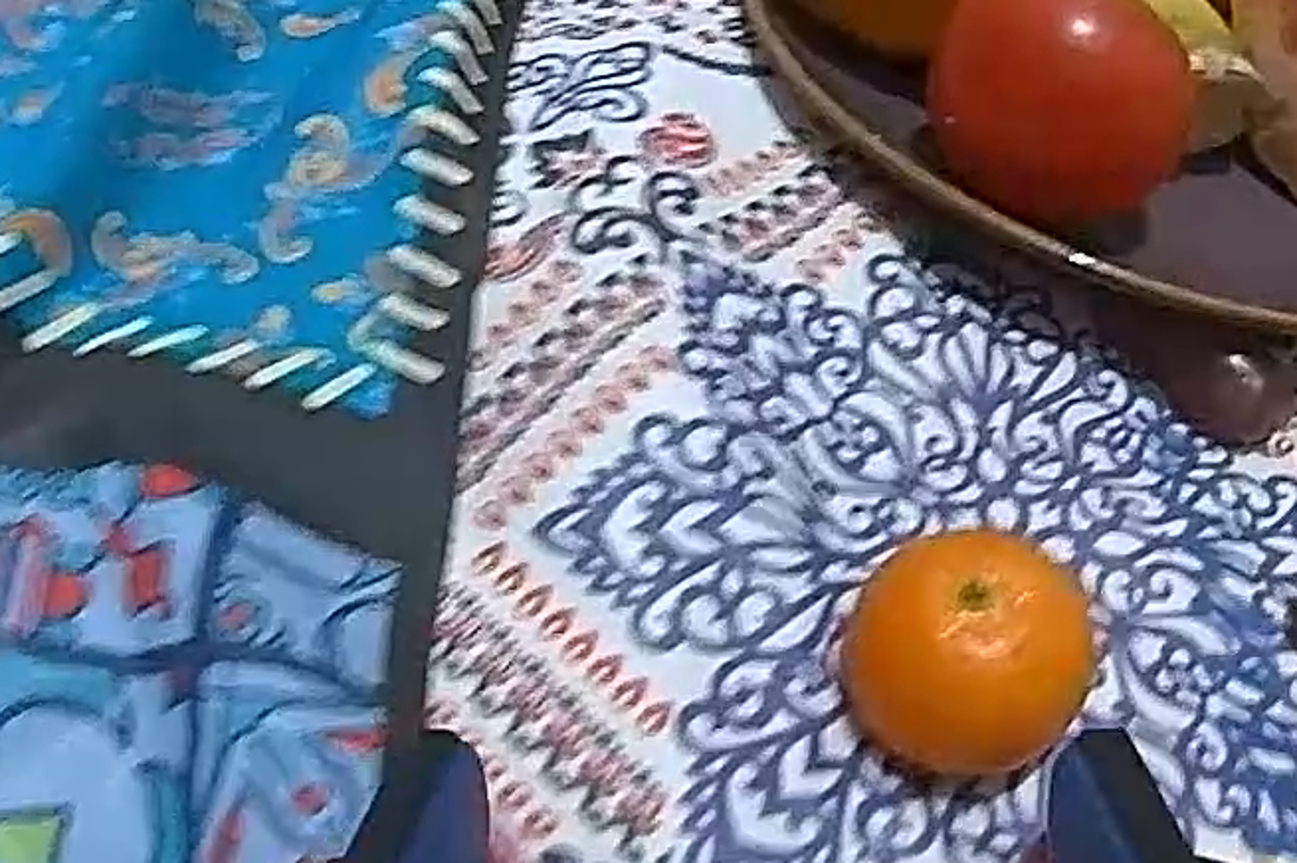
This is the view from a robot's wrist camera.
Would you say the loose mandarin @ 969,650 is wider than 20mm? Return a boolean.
true
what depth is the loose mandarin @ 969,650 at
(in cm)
15
